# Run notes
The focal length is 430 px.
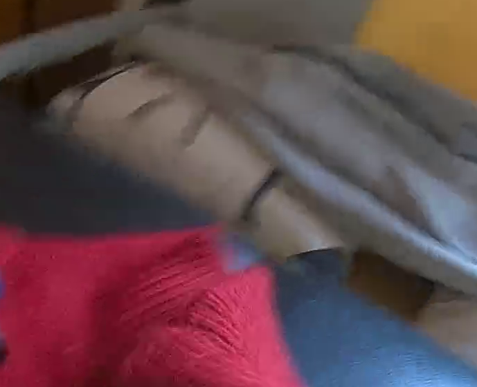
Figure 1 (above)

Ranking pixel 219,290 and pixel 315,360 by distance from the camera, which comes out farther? pixel 315,360
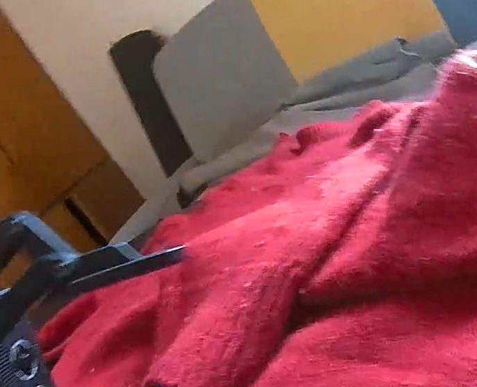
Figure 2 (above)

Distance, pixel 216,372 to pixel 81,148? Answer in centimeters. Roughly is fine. 155 cm
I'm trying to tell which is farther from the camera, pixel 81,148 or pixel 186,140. pixel 81,148
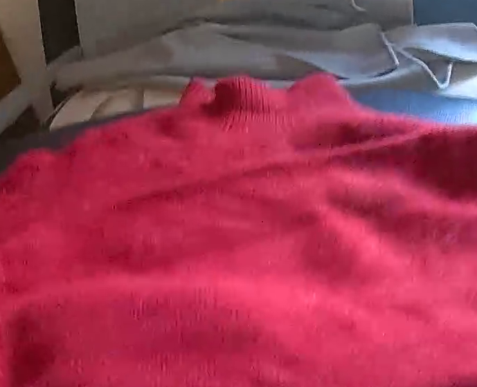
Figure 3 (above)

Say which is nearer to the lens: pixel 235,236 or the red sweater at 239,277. the red sweater at 239,277
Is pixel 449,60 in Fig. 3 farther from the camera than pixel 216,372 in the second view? yes
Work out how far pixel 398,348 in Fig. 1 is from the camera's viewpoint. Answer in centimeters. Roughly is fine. 19 cm
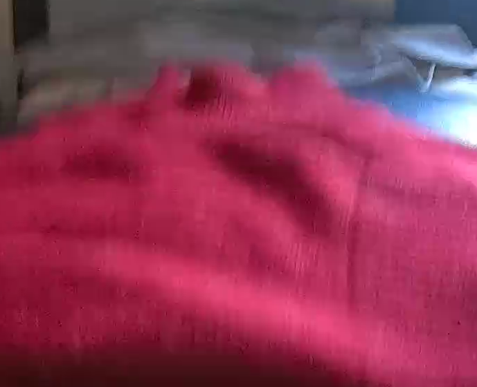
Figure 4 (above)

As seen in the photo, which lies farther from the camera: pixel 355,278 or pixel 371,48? pixel 371,48
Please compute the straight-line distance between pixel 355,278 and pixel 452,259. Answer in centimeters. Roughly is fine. 3 cm
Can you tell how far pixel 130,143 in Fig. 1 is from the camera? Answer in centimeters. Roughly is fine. 54 cm
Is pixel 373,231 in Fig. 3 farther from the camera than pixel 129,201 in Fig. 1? no
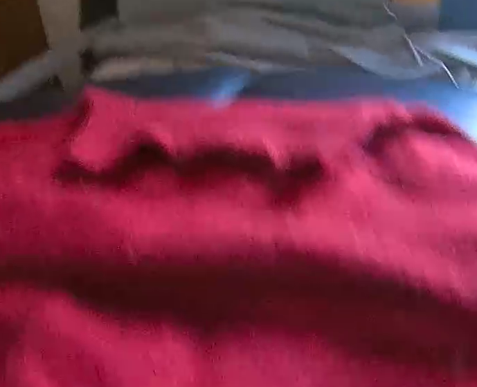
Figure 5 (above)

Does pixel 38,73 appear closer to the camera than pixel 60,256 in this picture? no
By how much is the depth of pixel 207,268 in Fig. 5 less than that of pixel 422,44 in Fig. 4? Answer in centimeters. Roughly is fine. 43 cm
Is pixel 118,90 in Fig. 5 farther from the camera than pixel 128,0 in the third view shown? no
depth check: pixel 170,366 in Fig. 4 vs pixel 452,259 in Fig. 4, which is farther pixel 452,259 in Fig. 4
